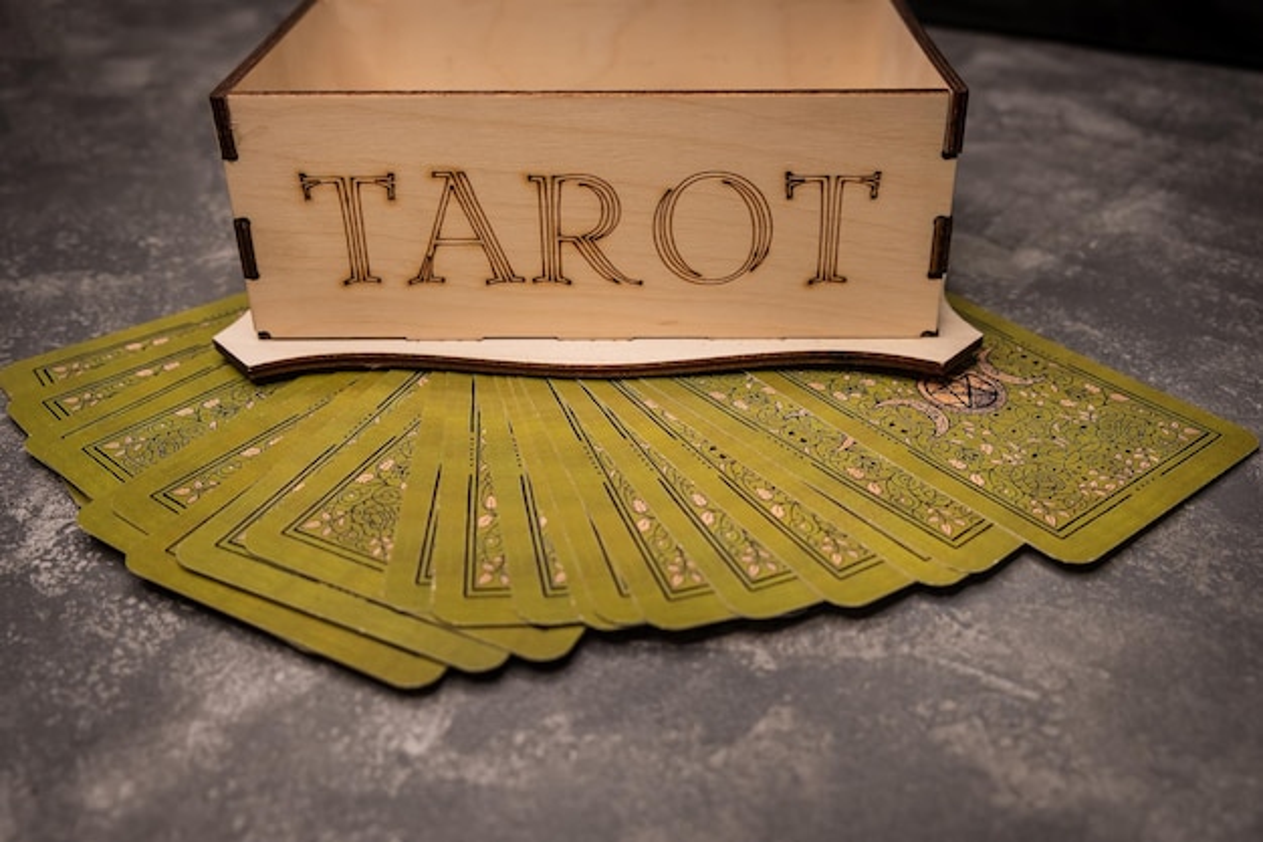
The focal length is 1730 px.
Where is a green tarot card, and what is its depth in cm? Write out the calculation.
Pixel: (1034, 437)
Edge pixels: (767, 380), (1219, 473)
Size in pixels = √((1219 − 767)² + (473 − 380)²) = 461 px
Physical size ≈ 11.3 cm
Distance = focal length × physical size / size in pixels = 1730 × 11.3 / 461 = 42.4 cm
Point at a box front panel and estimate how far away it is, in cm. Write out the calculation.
Pixel: (590, 213)
Edge pixels: (239, 213), (947, 213)
Size in pixels = 947 − 239 = 708 px
Physical size ≈ 17.6 cm
Distance = focal length × physical size / size in pixels = 1730 × 17.6 / 708 = 43.0 cm
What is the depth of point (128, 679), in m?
0.366
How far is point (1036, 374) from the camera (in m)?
0.450
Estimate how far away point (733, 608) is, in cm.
37.4
